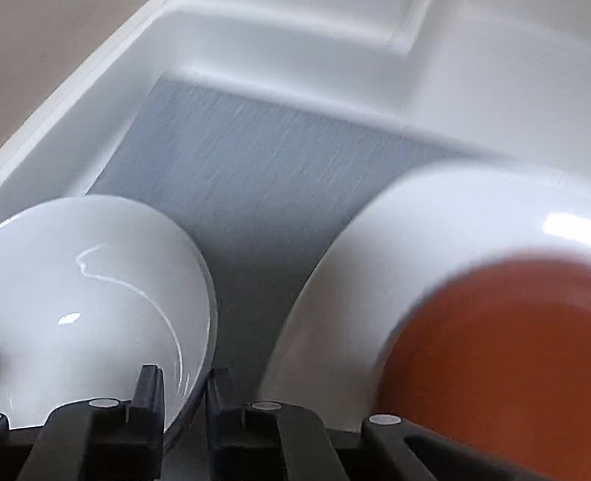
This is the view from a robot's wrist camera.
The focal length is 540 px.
Prompt: Please give distance of point (404, 36) from point (352, 197). In centimeters, please.
Response: 8.7 cm

Prompt: What's the distance from my viewpoint to point (268, 455) (centimeters)?
Response: 9.3 cm

Prompt: need distance point (96, 258) to point (104, 363)
In centimeters, please.
Response: 3.6 cm

Prompt: Where along the depth axis is point (404, 36), counting from the camera (centimeters)?
Response: 25.5 cm

Prompt: What's the depth of point (411, 195) in this frame (centimeters)?
Response: 21.0 cm

Prompt: Is point (251, 434) less than 4 cm from the camera? Return a boolean.
Response: false

Prompt: So how far away from us is point (96, 258) in this picture (centimeters)?
Response: 17.6 cm

